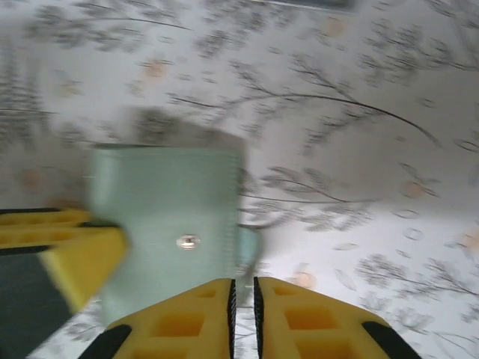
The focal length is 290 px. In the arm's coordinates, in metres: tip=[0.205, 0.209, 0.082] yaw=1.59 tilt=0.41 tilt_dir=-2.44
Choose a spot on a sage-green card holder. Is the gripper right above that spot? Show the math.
Sage-green card holder: at (172, 197)
Where the gripper would land: (278, 227)
Offset right in the image ≈ -0.053 m
Offset up in the image ≈ 0.019 m
Image right, in the arm's axes = (cos(yaw), sin(yaw)) = (cos(1.59), sin(1.59)) = (-0.019, 1.000)
Image up, in the arm's axes = (-sin(yaw), cos(yaw)) = (-1.000, -0.019)
Move = offset right · image right + offset up · image up = -0.053 · (-0.019, 1.000) + 0.019 · (-1.000, -0.019) = (-0.018, -0.053) m
Target = tip + move = (0.205, 0.209) + (-0.018, -0.053) = (0.187, 0.156) m
Length of the move = √((-0.018)² + (-0.053)²) = 0.056 m
Lined up (within 0.02 m)? 0.056 ≥ 0.02, so no
